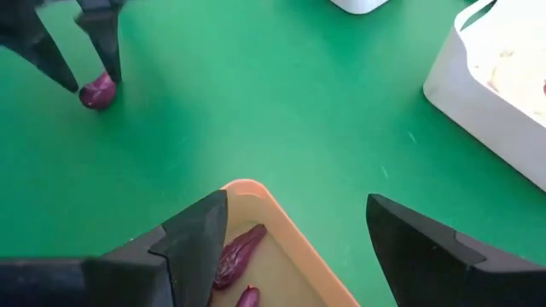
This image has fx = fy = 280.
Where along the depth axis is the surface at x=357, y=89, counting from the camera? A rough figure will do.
299 mm
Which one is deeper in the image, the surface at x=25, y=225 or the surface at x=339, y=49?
the surface at x=339, y=49
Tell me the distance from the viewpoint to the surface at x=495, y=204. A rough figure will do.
237 mm
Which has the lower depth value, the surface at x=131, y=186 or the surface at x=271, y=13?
the surface at x=131, y=186
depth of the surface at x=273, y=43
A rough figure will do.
335 mm
